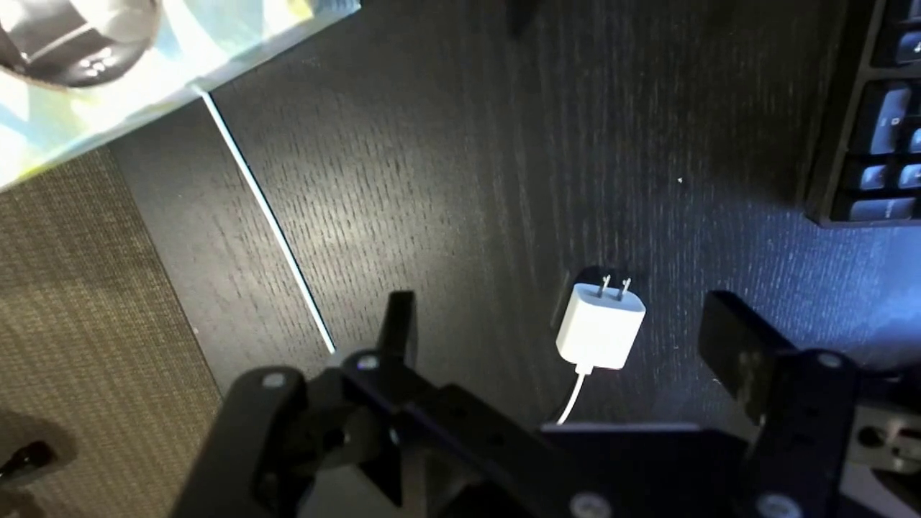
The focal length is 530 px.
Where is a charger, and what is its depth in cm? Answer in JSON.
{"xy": [606, 310], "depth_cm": 32.1}
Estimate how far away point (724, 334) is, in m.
0.148
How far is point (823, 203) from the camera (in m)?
0.305
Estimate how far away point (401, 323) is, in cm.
13.6
